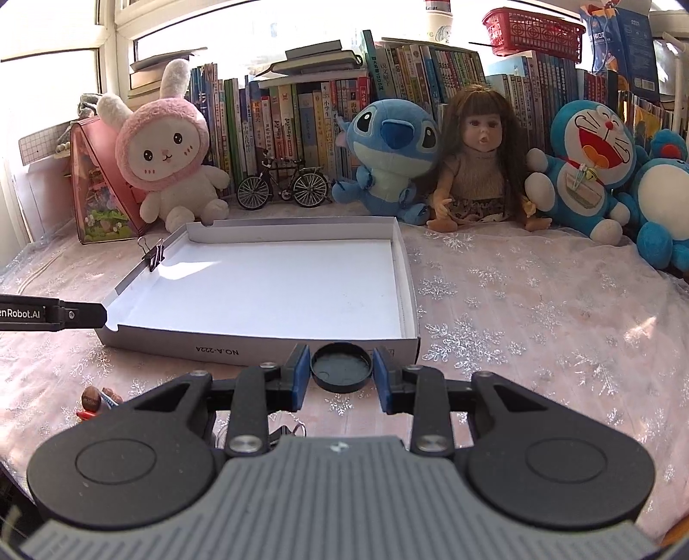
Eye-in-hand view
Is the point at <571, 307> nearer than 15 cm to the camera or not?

No

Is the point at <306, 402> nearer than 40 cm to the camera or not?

Yes

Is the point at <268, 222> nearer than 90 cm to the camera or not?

Yes

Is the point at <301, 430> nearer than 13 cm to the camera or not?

No

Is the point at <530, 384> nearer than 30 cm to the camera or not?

Yes

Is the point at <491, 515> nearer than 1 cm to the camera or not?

No

